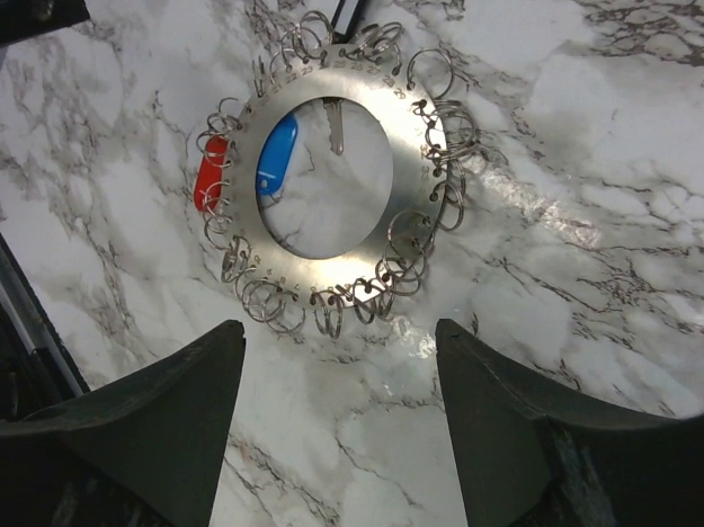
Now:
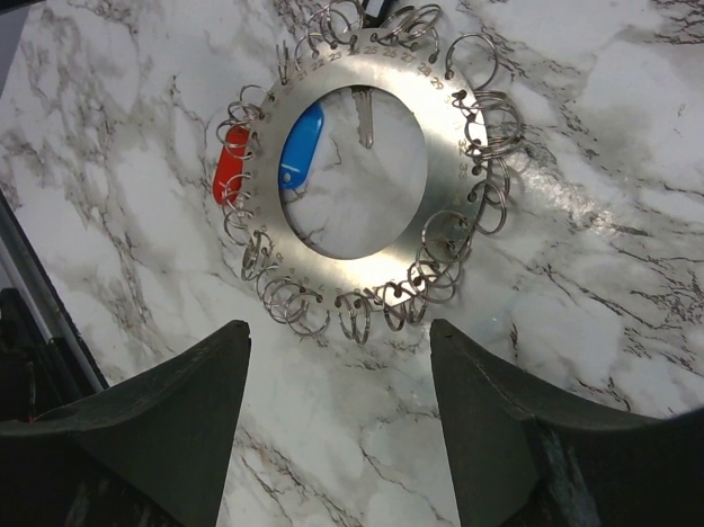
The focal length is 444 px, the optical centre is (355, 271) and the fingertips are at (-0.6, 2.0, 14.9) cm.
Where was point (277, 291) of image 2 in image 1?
[254, 291]
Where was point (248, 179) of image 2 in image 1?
[227, 186]
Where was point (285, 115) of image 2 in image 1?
[261, 125]
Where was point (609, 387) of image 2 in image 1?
[561, 369]
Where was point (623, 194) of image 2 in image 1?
[567, 190]
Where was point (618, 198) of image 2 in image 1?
[563, 194]
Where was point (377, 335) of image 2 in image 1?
[350, 329]
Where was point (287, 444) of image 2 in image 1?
[267, 440]
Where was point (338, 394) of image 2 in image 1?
[314, 389]
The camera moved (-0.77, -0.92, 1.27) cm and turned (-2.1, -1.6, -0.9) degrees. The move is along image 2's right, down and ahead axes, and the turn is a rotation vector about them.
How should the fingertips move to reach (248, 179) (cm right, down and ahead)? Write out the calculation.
Match in image 1: (227, 186)
Lens distortion: small
Without the rotation = (227, 186) rotated by (2.1, 1.6, 0.9) degrees = (241, 168)
Parallax in y = 168 - 179 = -11 px
Pixels from centre = 168 - 271 = -103 px
Depth = (focal length * move down - pixels from centre * move ahead) / parallax = (444 * (-0.92) - (-103) * 1.27) / (-11) = (-408.48 - (-130.81)) / (-11) = -277.67 / (-11) = 25.2 cm
Right of the camera = (x - centre x) * depth / focal length = (248 - 355) * 25.2 / 444 = -6.1 cm
Down from the camera = (y - centre y) * depth / focal length = (179 - 271) * 25.2 / 444 = -5.2 cm
From the fingertips = (right, down, depth) - fingertips = (-6.1, -5.2, 25.2) - (-0.6, 2.0, 14.9) = (-5.5, -7.2, 10.3) cm
Between the fingers? no
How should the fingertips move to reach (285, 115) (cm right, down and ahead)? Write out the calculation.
Match in image 1: (261, 125)
Lens distortion: small
Without the rotation = (261, 125) rotated by (2.1, 1.6, 0.9) degrees = (275, 106)
Parallax in x = 275 - 285 = -10 px
Pixels from centre = 275 - 355 = -80 px
Depth = (focal length * move right - pixels from centre * move ahead) / parallax = (444 * (-0.77) - (-80) * 1.27) / (-10) = (-341.88 - (-101.6)) / (-10) = -240.28 / (-10) = 24.0 cm
Right of the camera = (x - centre x) * depth / focal length = (285 - 355) * 24.0 / 444 = -3.8 cm
Down from the camera = (y - centre y) * depth / focal length = (115 - 271) * 24.0 / 444 = -8.4 cm
From the fingertips = (right, down, depth) - fingertips = (-3.8, -8.4, 24.0) - (-0.6, 2.0, 14.9) = (-3.2, -10.4, 9.1) cm
Between the fingers? no
